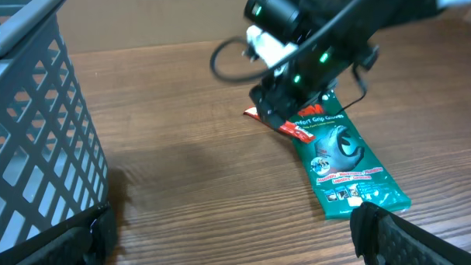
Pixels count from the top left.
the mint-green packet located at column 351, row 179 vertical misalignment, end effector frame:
0.173 m down
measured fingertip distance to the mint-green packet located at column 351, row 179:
0.344 m
